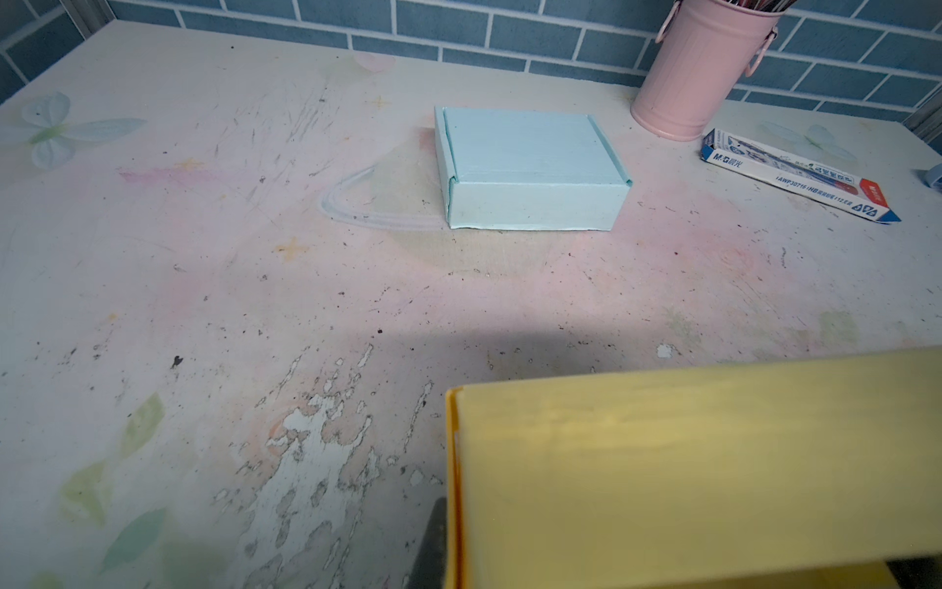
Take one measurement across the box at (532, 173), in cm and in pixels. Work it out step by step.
True size: about 11.4 cm
Edge pixels: (531, 230), (534, 111)
Size in the image = sqrt((534 - 531)^2 + (230 - 111)^2) = 119 px
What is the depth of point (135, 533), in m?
0.158
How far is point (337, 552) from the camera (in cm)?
16.3
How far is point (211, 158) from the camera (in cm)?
30.1
